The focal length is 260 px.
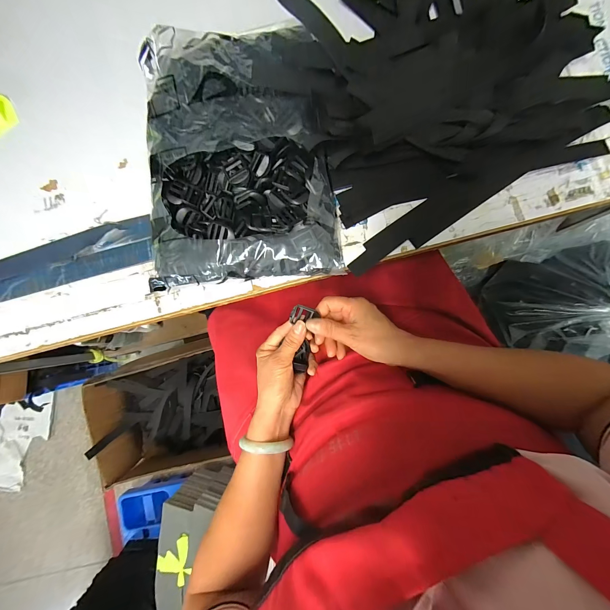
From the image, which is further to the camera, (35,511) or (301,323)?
(35,511)

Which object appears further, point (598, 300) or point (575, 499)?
point (598, 300)

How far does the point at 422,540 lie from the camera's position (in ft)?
0.536

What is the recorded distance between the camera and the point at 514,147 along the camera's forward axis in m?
0.366

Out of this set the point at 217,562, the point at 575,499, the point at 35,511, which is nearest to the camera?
the point at 575,499

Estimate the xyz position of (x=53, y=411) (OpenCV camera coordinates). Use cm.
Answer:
(-107.9, 45.9, 113.1)

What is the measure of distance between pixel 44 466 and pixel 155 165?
151.4 centimetres

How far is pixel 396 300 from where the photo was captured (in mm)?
430

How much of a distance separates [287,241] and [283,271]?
1.63 inches

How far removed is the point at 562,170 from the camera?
1.216 feet

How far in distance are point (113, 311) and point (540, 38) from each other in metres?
0.676

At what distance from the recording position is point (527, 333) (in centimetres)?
60.4

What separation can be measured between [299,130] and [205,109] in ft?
0.429

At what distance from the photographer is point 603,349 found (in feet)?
1.828

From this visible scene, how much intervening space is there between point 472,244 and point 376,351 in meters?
0.563

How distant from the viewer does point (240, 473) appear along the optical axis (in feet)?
1.058

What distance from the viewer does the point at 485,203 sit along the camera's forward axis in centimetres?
38.2

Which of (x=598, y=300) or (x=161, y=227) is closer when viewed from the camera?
(x=161, y=227)

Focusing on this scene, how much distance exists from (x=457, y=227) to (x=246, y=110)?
0.339 metres

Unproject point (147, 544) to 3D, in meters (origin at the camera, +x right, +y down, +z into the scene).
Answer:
(-0.569, 0.867, 0.954)

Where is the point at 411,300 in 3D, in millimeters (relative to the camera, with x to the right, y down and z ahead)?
(170, -6, 419)

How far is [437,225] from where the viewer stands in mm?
383

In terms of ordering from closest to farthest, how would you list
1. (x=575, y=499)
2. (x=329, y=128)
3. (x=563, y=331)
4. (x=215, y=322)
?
(x=575, y=499) → (x=329, y=128) → (x=215, y=322) → (x=563, y=331)
